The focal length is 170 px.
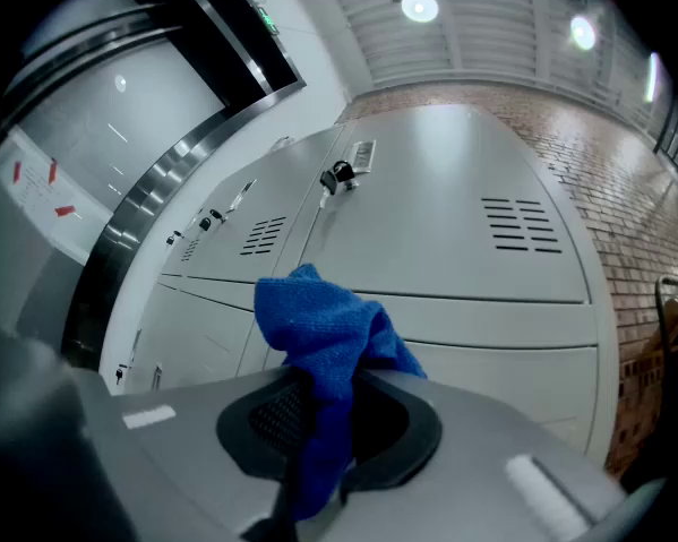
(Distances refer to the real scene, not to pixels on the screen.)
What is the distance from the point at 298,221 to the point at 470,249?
7.30 inches

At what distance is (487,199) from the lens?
0.126 m

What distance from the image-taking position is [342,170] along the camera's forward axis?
7.06 inches

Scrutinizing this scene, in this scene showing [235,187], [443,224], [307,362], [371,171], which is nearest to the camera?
[307,362]

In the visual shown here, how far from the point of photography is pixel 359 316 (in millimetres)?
82

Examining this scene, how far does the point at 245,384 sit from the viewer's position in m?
0.059

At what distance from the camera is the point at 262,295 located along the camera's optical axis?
8.1 cm

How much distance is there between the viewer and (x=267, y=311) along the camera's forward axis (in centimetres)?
7.8

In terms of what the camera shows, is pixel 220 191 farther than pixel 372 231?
Yes

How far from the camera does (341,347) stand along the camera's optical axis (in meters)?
0.076

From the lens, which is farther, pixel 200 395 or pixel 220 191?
pixel 220 191

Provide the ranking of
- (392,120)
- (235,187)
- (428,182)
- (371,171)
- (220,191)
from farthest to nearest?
(220,191) > (235,187) > (392,120) > (371,171) > (428,182)

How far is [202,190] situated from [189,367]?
0.728 metres

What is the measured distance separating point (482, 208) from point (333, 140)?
0.327 m

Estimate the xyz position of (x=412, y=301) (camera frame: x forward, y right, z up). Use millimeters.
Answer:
(113, 51, -21)

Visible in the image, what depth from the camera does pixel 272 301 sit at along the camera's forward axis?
0.259ft

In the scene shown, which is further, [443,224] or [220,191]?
[220,191]

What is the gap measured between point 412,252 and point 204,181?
858 millimetres

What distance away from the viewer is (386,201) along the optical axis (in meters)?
0.169

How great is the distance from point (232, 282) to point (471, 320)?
0.250 metres

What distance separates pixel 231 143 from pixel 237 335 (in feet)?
3.157

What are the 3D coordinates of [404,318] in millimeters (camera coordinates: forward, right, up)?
(109, 45, -32)

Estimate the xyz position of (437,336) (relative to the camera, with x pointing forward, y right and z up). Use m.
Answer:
(0.096, 0.062, -0.041)
